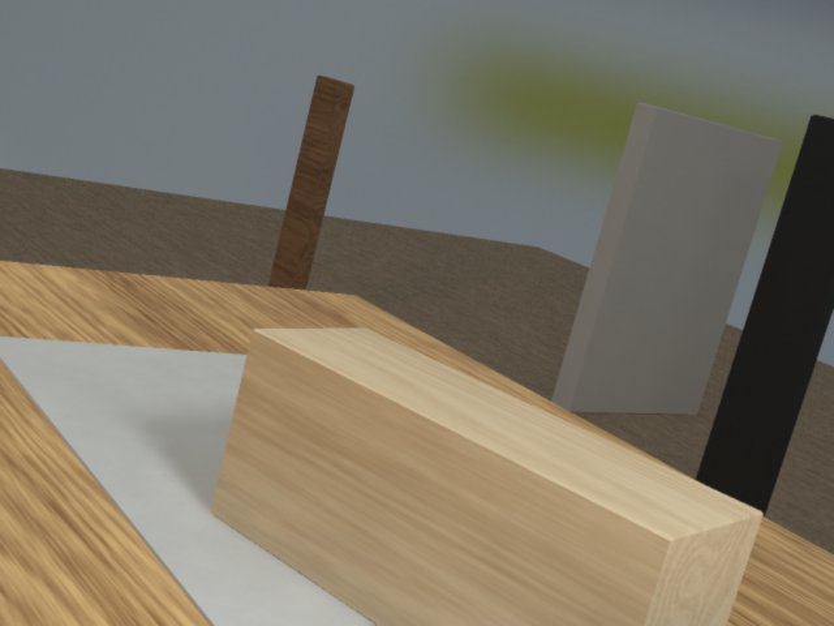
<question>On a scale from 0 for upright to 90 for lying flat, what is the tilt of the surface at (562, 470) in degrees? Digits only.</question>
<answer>90</answer>
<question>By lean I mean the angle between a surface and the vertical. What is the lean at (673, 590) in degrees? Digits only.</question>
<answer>0</answer>
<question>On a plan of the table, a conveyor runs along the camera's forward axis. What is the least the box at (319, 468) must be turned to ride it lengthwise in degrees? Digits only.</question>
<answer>52</answer>
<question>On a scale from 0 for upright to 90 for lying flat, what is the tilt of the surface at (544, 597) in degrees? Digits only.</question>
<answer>0</answer>
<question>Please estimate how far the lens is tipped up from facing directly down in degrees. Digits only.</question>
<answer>79</answer>
